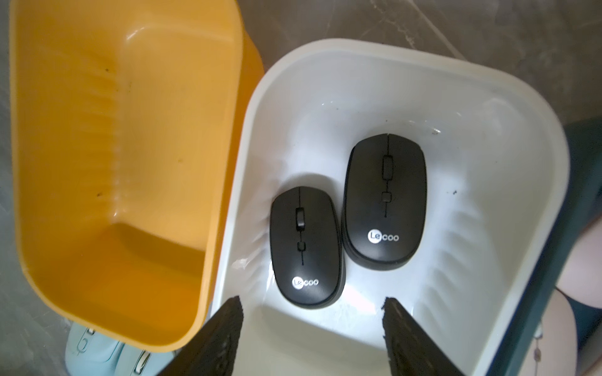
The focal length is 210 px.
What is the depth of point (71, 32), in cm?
15.9
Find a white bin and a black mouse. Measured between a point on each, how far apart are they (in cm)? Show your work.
White bin: pixel (341, 91), depth ≈ 14.7 cm
Black mouse: pixel (385, 180), depth ≈ 13.6 cm
Difference in the image plane ≈ 6.4 cm
Depth difference = 14.7 - 13.6 = 1.1 cm
Total distance = √(difference in the image plane² + depth difference²) = √(6.4² + 1.1²) = 6.5 cm
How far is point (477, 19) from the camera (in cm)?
14.8
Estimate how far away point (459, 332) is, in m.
0.143
